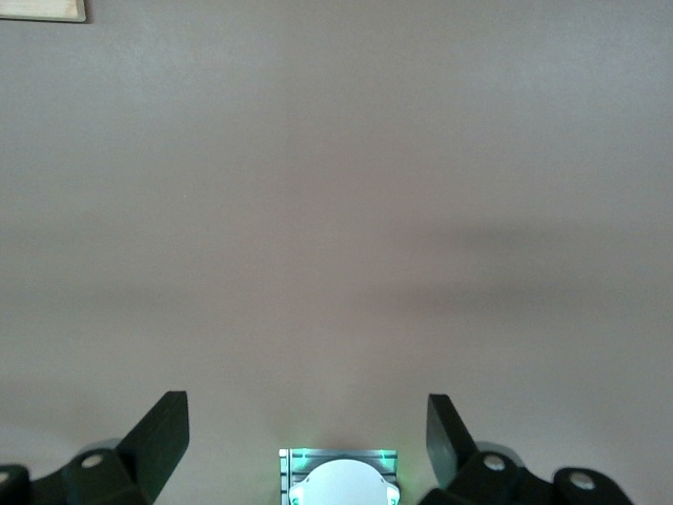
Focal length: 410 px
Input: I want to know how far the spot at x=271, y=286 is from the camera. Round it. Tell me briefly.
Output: From where the picture was taken, the spot at x=271, y=286 is about 58cm away.
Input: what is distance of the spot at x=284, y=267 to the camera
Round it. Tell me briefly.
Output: From the viewpoint of this photo, the spot at x=284, y=267 is 57cm away.
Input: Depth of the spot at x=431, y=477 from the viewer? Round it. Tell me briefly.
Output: The range from the camera to the spot at x=431, y=477 is 69cm.
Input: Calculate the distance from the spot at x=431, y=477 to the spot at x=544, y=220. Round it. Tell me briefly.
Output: The vector from the spot at x=431, y=477 to the spot at x=544, y=220 has a length of 47cm.
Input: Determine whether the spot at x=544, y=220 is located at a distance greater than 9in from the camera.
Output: yes
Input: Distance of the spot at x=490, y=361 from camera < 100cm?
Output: yes
